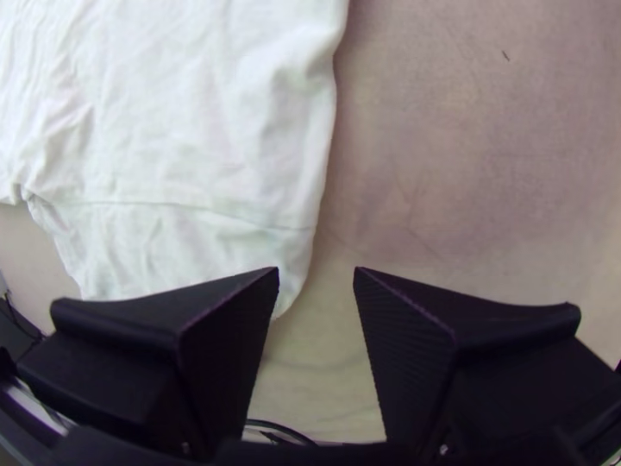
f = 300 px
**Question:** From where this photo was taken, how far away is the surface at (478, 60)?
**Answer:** Maybe 0.079 metres.

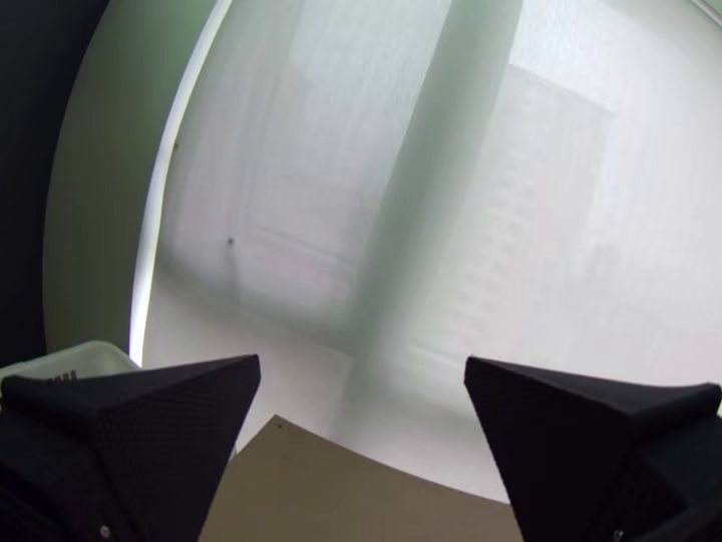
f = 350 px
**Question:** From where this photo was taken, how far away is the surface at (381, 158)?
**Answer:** Maybe 0.548 metres.

